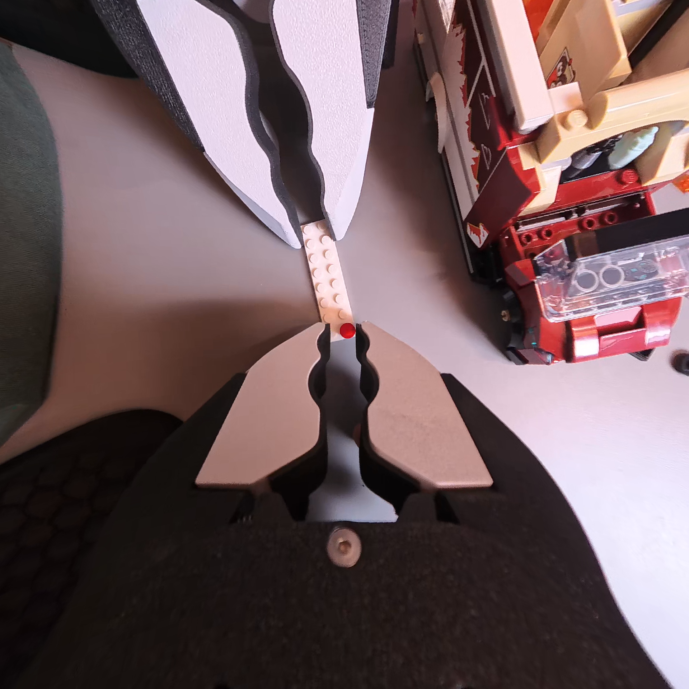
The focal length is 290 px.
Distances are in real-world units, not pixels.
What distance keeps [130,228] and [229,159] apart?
95mm

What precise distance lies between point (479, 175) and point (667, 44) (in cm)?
6.4

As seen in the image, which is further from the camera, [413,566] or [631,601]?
[631,601]

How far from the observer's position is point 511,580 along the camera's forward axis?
1.80 inches

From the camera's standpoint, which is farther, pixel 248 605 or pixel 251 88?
pixel 251 88

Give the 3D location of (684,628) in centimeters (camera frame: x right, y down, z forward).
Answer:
(14.9, 12.5, 12.7)

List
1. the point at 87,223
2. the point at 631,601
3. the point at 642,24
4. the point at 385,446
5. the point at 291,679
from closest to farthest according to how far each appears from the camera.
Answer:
the point at 291,679
the point at 385,446
the point at 642,24
the point at 631,601
the point at 87,223

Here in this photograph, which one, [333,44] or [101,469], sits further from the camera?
[101,469]

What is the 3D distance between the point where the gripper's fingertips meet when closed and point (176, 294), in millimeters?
99

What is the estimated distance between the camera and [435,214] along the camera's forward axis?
5.93 inches

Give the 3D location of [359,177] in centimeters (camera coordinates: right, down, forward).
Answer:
(0.7, -7.3, 12.6)

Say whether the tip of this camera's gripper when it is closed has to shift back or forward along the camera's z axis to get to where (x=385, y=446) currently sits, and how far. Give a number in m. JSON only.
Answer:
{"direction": "back", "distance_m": 0.073}

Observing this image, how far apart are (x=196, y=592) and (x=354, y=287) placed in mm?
132

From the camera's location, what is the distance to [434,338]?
14.7cm

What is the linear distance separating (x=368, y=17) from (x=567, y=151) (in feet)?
0.25

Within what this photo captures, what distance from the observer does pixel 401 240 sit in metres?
0.15

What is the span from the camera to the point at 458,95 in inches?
4.61

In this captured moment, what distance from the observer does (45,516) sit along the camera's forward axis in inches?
5.62

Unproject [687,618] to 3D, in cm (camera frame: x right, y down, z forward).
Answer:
(15.0, 12.1, 12.7)

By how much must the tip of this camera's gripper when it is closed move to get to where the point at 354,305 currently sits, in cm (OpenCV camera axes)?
(0.6, -1.2, 0.8)

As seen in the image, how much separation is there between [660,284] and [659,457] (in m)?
0.09

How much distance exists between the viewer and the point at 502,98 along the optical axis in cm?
8.9

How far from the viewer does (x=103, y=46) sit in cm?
16.4

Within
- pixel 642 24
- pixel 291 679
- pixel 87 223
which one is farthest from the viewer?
pixel 87 223

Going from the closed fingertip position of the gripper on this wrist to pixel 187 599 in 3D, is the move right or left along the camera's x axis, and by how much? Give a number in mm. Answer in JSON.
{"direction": "left", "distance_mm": 23}

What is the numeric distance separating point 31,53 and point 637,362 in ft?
1.28

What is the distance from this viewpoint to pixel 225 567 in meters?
0.05
